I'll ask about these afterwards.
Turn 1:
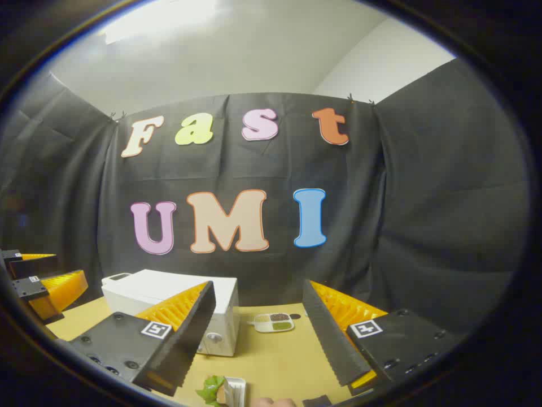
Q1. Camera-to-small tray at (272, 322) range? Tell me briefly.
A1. About 24.0 inches.

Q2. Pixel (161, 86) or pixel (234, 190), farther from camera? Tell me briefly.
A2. Pixel (161, 86) is further.

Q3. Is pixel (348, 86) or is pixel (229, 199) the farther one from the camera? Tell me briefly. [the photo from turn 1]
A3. Looks like pixel (348, 86).

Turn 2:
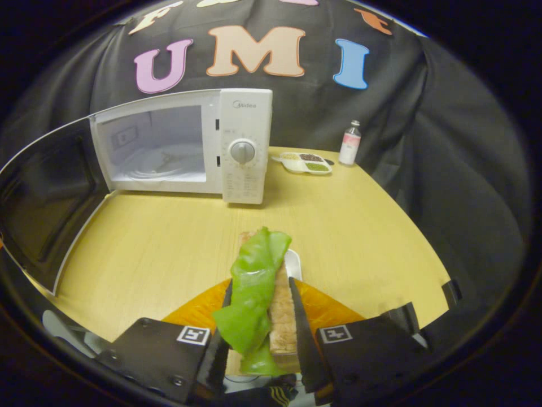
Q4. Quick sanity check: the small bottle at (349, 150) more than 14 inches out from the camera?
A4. yep

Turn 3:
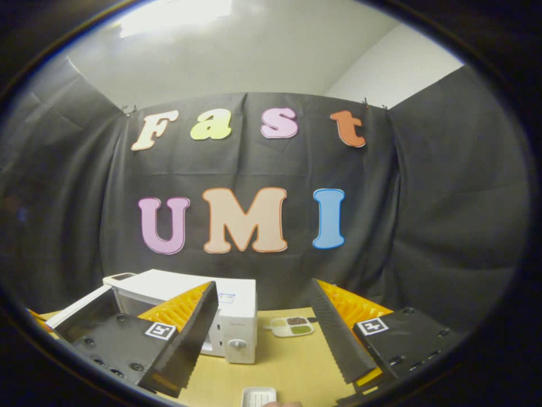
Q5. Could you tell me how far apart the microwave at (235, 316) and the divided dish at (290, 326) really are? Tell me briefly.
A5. Just about 16.2 inches.

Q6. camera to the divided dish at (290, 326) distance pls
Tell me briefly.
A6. Around 22.2 inches.

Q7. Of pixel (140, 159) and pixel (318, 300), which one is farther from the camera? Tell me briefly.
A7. Probably pixel (140, 159).

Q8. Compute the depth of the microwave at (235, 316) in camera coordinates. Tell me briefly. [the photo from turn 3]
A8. About 12.3 inches from the camera.

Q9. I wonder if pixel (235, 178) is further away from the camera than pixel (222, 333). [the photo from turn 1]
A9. yep

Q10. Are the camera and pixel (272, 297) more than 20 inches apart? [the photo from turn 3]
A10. yep

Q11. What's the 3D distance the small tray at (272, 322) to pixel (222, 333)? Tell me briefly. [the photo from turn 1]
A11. I'd say 14.2 inches.

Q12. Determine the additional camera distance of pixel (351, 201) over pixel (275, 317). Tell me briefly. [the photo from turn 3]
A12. That's about 8.0 inches.

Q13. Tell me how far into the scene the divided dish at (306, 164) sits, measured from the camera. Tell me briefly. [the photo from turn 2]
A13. I'd say 22.9 inches.

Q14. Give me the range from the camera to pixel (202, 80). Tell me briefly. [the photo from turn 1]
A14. Estimated at 59.5 inches.

